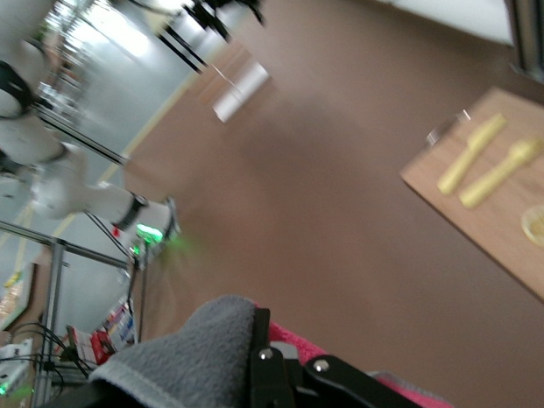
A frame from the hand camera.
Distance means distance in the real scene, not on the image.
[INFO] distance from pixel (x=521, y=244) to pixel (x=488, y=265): 5.6 centimeters
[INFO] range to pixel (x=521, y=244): 50.2 centimeters
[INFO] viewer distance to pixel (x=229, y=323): 12.3 centimeters
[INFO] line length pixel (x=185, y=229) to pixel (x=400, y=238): 68.7 centimeters
